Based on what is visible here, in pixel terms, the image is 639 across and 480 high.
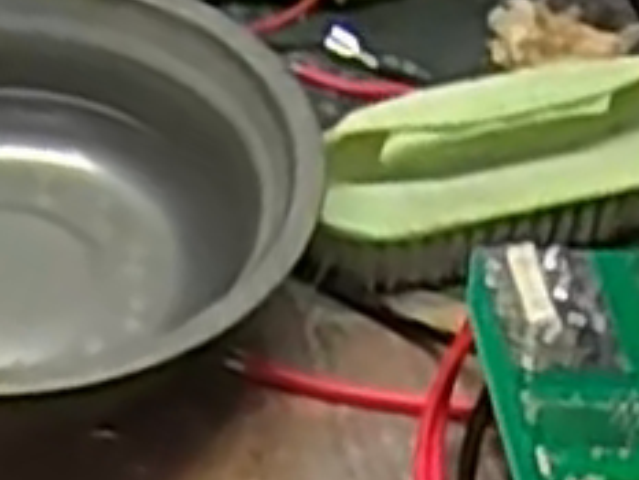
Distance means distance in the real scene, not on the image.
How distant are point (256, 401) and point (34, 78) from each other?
0.128 m

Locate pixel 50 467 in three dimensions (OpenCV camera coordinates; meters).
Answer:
(-0.076, 0.065, 0.473)

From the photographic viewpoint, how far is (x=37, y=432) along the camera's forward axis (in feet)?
1.563

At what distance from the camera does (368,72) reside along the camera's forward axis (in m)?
0.625

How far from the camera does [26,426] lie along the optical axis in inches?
18.75

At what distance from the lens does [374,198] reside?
20.84 inches

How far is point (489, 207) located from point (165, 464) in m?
0.136

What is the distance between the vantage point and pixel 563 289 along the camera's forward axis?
457mm

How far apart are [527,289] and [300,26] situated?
197 mm

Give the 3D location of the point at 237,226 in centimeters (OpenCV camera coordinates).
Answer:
(-2.5, -0.4, 50.7)

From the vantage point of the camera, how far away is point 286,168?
1.609ft

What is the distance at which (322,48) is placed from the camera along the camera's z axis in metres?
0.618

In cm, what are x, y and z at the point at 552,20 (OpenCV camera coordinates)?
(8.4, -8.0, 64.2)

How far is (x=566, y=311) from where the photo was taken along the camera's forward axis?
452mm

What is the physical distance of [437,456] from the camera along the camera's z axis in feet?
1.559
